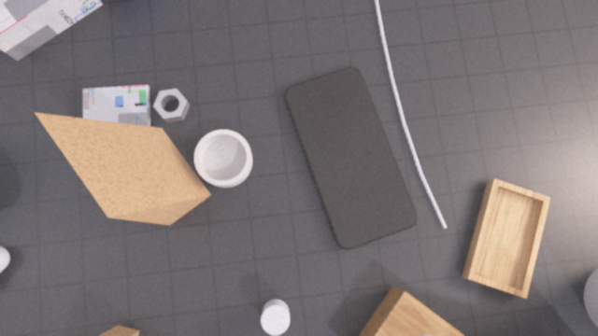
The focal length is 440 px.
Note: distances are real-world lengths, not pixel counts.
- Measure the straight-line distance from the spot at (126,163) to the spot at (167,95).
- 4.2 inches
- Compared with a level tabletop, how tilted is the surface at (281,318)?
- 0 degrees
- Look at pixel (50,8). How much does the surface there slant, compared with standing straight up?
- 0 degrees
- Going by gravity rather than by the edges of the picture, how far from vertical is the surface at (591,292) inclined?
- 2 degrees
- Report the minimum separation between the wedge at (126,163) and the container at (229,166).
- 0.2 inches
